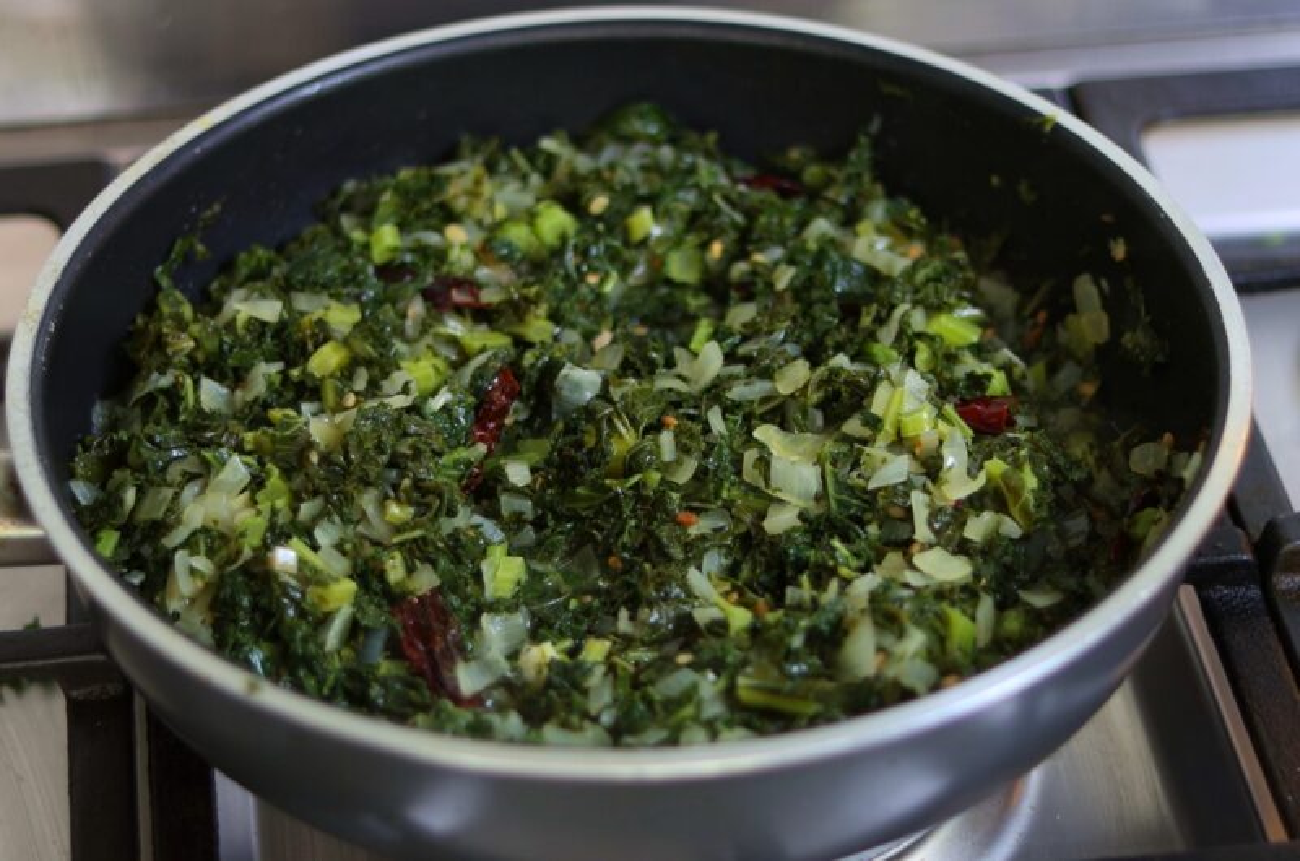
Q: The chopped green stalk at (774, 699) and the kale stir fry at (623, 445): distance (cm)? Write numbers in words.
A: Seven centimetres
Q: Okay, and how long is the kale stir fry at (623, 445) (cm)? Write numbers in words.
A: Twenty-three centimetres
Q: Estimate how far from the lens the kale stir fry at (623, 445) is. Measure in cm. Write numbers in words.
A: Forty-two centimetres
